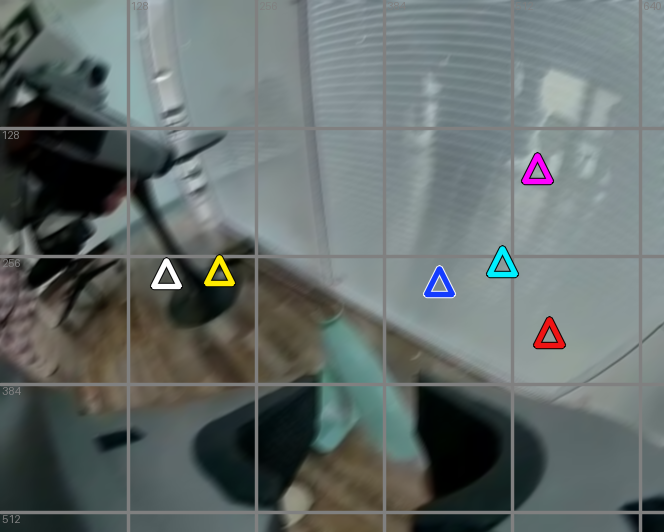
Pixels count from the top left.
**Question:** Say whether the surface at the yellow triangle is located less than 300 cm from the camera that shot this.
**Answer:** yes

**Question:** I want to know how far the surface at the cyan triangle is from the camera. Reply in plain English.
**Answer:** I'd estimate 41.7 cm.

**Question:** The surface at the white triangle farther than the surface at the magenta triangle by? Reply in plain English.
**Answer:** Depth difference is 98.0 cm.

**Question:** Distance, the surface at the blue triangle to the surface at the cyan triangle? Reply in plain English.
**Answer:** They're about 20.3 cm apart.

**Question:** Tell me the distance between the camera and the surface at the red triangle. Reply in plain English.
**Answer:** Close to 39.5 cm.

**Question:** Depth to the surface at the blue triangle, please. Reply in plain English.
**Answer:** Depth: 58.9 cm.

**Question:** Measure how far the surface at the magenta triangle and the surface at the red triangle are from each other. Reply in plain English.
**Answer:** approx 45.4 cm

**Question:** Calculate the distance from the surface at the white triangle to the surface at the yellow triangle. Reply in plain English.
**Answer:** Roughly 42.2 cm.

